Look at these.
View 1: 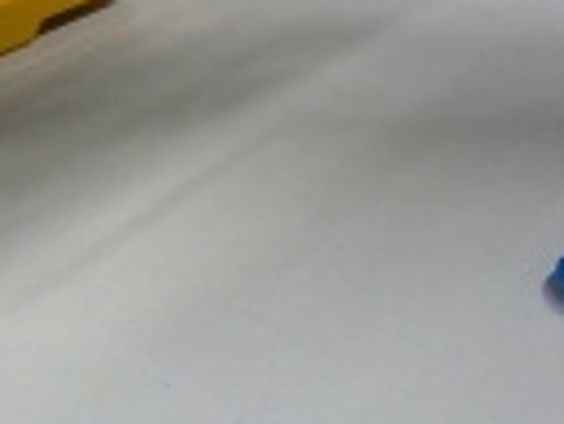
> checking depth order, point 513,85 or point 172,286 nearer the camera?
Point 172,286
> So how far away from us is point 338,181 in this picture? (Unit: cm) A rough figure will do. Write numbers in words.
Thirty-three centimetres
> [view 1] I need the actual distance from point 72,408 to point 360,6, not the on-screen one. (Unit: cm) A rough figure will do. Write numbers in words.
Thirty-one centimetres
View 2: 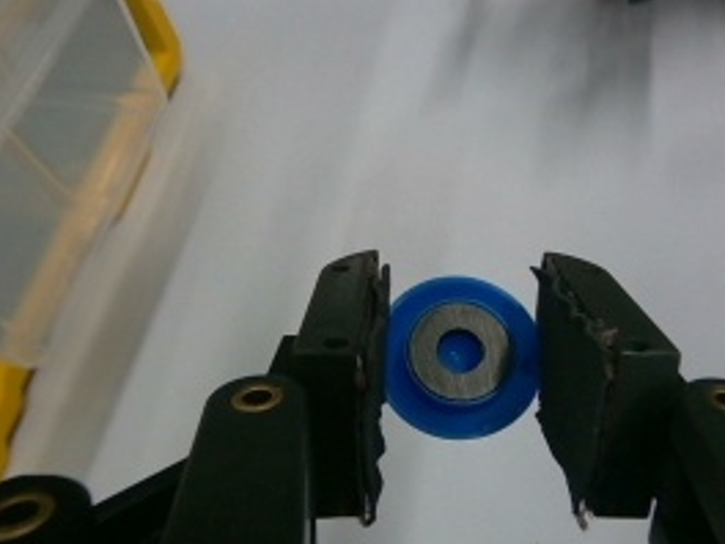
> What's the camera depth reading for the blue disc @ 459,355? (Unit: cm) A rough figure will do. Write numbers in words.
Nine centimetres
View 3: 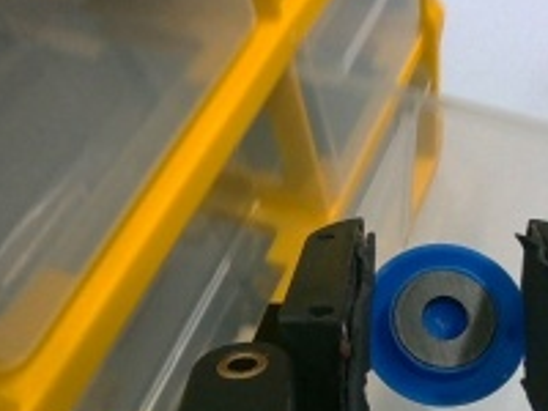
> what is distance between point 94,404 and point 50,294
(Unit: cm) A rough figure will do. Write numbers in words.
Four centimetres
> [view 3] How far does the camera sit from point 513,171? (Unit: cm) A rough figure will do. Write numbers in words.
Eighteen centimetres
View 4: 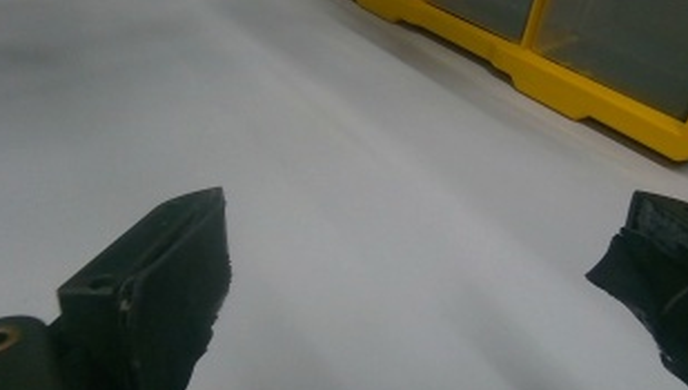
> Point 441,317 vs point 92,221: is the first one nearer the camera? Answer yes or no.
Yes
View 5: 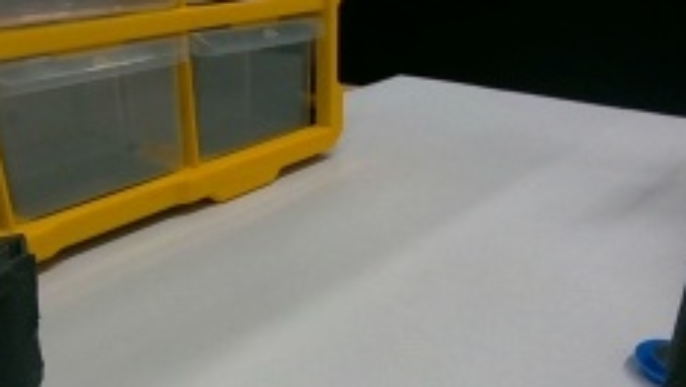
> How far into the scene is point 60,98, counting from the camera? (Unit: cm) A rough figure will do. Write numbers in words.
Thirty-two centimetres
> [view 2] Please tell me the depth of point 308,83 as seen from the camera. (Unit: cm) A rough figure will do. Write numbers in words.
Thirty-nine centimetres
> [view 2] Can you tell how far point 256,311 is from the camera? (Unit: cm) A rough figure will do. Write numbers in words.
Thirty-two centimetres
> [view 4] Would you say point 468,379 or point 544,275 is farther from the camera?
Point 544,275
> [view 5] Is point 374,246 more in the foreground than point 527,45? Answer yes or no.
Yes
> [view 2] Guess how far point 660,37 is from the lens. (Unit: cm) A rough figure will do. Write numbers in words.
Thirty-seven centimetres
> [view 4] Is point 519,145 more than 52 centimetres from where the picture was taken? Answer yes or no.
No
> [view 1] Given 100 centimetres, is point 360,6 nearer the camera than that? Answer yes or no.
Yes
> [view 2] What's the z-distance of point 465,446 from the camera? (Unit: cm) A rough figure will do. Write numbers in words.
Twenty-seven centimetres
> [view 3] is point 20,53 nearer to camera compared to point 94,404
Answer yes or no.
Yes
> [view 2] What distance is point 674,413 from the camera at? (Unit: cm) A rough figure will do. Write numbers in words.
Seven centimetres
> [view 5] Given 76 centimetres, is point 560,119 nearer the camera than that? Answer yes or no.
Yes
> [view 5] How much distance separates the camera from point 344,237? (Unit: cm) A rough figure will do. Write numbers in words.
Thirty-seven centimetres
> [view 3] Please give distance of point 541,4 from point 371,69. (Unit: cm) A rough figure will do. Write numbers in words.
Thirty-one centimetres
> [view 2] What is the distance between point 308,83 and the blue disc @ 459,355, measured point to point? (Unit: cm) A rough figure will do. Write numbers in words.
Thirty-four centimetres
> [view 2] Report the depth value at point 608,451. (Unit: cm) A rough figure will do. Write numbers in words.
Seven centimetres
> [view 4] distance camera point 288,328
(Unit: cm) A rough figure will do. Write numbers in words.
Eighteen centimetres
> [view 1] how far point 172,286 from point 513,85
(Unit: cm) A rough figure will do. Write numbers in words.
Twenty centimetres
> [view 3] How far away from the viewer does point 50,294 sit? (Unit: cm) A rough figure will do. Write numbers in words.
Thirteen centimetres
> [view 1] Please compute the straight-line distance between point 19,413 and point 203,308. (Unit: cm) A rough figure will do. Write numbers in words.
Six centimetres
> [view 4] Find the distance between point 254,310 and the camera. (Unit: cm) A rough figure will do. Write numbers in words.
Nineteen centimetres
